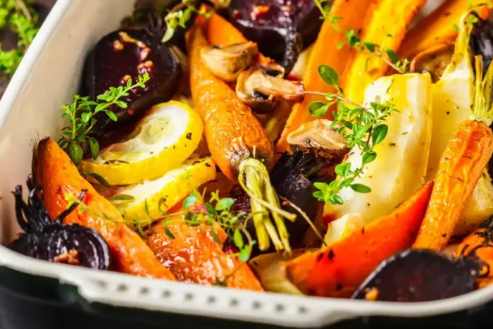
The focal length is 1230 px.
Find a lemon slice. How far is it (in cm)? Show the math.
Position in the image: (150, 145)
Opposite edges: (89, 172), (199, 116)
Span in pixels = sqrt((199 - 89)^2 + (172 - 116)^2) = 123 px
True span ≈ 5.9 cm
Distance = focal length * true span / span in pixels = 1230 * 5.9 / 123 = 59.0 cm
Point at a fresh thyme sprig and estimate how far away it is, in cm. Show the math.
Position in the image: (193, 218)
Opposite edges: (64, 197), (246, 227)
Span in pixels = sqrt((246 - 64)^2 + (227 - 197)^2) = 184 px
True span ≈ 7.9 cm
Distance = focal length * true span / span in pixels = 1230 * 7.9 / 184 = 52.8 cm
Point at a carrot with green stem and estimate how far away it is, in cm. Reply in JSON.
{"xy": [348, 18], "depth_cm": 66.1}
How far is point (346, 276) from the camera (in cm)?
51.6
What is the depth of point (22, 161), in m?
0.561
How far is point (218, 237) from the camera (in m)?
0.524
